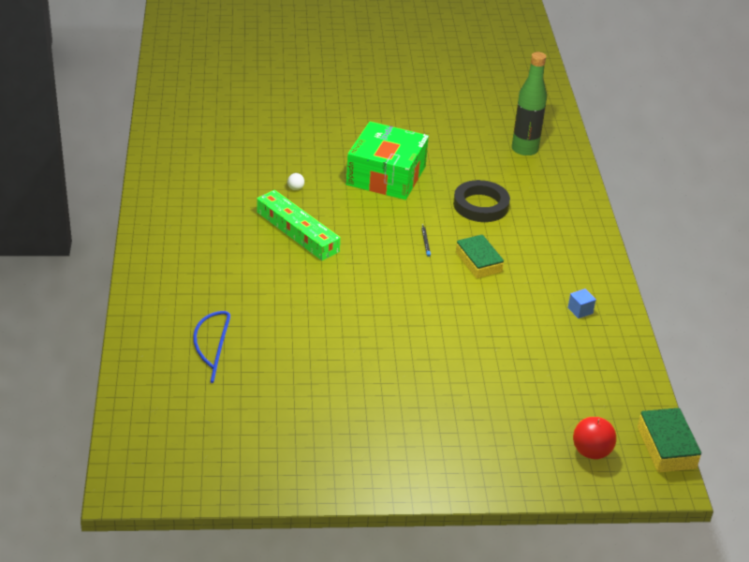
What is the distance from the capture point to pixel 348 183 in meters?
2.874

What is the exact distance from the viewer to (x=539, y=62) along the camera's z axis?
287.3 centimetres

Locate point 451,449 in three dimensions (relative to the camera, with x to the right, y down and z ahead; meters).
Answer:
(0.129, 0.281, 2.309)

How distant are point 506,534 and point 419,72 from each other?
1087mm

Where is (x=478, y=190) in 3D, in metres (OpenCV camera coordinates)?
(0.217, -0.188, 2.873)

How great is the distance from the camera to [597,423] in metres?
2.279

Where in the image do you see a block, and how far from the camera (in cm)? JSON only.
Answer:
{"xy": [581, 303], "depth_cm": 256.8}

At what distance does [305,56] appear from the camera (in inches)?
129.03

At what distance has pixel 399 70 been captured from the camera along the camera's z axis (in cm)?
325.1

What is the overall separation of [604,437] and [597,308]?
15.96 inches

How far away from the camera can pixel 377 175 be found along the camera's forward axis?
283.6cm

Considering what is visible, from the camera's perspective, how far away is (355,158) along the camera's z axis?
2830 millimetres

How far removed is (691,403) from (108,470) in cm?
173.0

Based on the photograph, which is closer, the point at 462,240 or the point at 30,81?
the point at 462,240

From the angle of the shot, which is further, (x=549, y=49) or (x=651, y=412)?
(x=549, y=49)

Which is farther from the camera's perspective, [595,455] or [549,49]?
[549,49]

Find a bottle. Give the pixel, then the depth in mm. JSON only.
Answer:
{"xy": [531, 109], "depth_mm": 2928}

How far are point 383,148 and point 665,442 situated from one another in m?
0.905

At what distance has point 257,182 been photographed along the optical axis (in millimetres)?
2871
